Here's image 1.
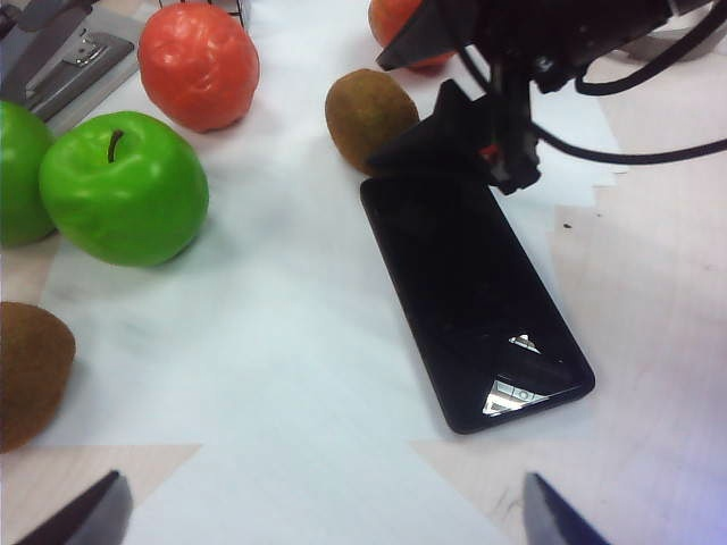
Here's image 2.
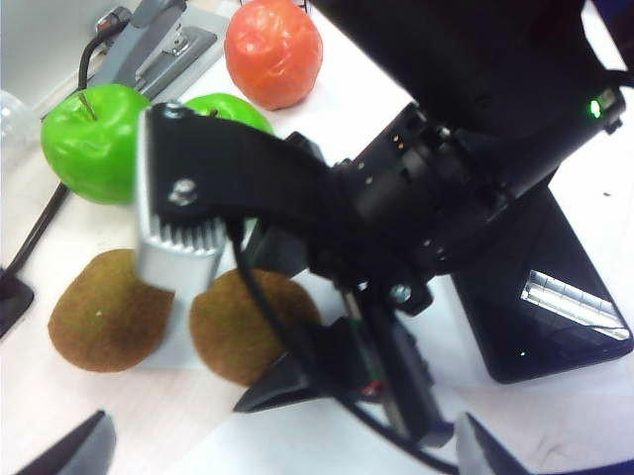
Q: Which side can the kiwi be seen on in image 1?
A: left
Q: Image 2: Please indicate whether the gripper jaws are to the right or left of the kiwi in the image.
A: right
